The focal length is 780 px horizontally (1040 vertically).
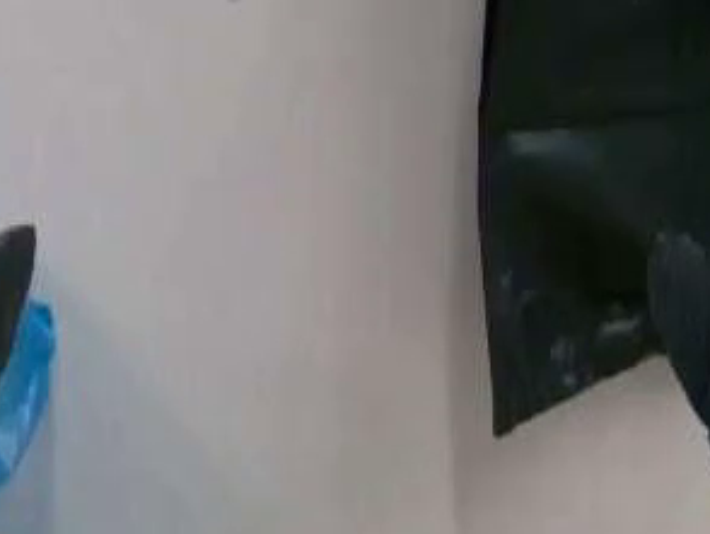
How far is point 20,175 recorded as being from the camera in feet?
1.531

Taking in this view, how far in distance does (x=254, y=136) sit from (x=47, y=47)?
131mm

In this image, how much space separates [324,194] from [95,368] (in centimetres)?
17.4

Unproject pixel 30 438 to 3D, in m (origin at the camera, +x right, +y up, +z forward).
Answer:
(-0.207, -0.082, 0.479)

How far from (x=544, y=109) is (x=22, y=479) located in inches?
14.97

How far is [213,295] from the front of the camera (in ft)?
1.659

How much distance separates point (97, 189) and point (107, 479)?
15.4cm

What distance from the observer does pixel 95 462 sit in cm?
52.1

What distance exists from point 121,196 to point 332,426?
0.184m

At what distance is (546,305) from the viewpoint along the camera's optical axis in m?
0.467

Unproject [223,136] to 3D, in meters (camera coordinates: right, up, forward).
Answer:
(-0.083, 0.061, 0.481)

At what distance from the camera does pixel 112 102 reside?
465 millimetres

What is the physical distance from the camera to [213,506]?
1.779ft

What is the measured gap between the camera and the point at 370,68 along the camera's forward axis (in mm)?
486

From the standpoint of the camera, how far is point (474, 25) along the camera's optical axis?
1.607ft

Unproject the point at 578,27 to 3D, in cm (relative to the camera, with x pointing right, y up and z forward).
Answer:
(12.0, 9.8, 43.9)

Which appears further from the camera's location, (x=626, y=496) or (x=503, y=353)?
(x=626, y=496)

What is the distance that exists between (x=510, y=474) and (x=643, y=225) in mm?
168

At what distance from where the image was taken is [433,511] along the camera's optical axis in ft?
1.872
